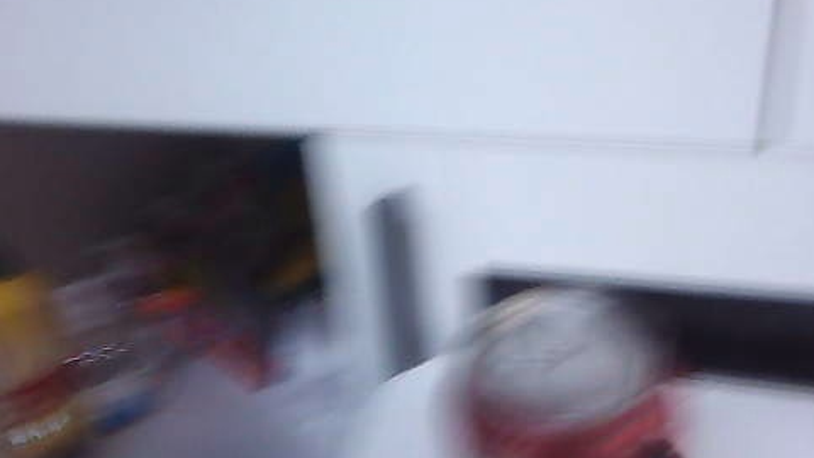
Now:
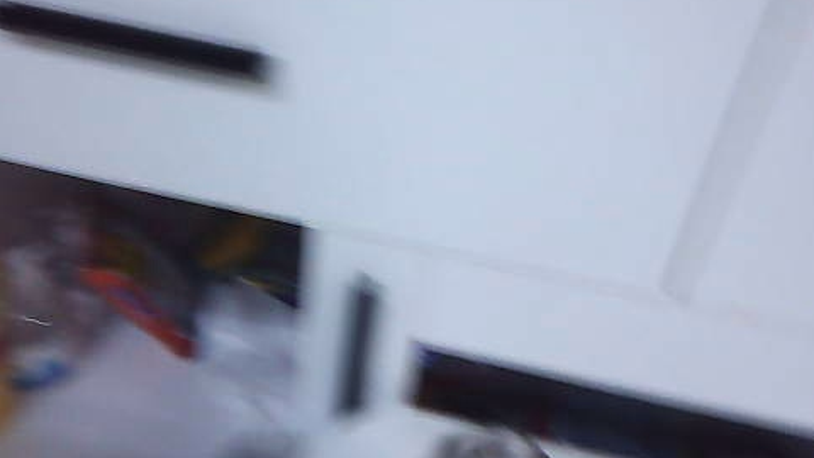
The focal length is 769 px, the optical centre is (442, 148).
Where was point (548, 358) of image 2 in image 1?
[634, 271]
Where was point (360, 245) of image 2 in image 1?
[375, 153]
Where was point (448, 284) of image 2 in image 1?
[490, 187]
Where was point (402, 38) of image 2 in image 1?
out of view
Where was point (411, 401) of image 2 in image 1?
hidden
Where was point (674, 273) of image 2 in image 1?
[778, 122]
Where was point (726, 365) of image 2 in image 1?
out of view
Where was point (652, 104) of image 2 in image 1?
out of view
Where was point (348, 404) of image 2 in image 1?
[396, 364]
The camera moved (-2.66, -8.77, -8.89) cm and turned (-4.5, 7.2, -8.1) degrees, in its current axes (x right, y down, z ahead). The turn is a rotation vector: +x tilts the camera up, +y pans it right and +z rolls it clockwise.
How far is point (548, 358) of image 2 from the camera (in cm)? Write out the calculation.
Same point in image 1: (634, 271)
Lens distortion: small
Corrected for the turn = (634, 271) rotated by (4.5, -7.2, 8.1) degrees = (519, 226)
Disparity in y = 226 - 358 = -132 px
Pixels from centre = 226 - 148 = 78 px
Depth = (focal length × move down - pixels from centre × move ahead) / disparity = (769 × (-8.77) - 78 × (-8.89)) / (-132) = (-6744.13 - (-693.42)) / (-132) = -6050.71 / (-132) = 45.8 cm
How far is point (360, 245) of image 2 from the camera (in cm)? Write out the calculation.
Same point in image 1: (375, 153)
Lens distortion: small
Corrected for the turn = (375, 153) rotated by (4.5, -7.2, 8.1) degrees = (280, 75)
Disparity in y = 75 - 245 = -170 px
Pixels from centre = 75 - 148 = -73 px
Depth = (focal length × move down - pixels from centre × move ahead) / disparity = (769 × (-8.77) - (-73) × (-8.89)) / (-170) = (-6744.13 - 648.97) / (-170) = -7393.1 / (-170) = 43.5 cm
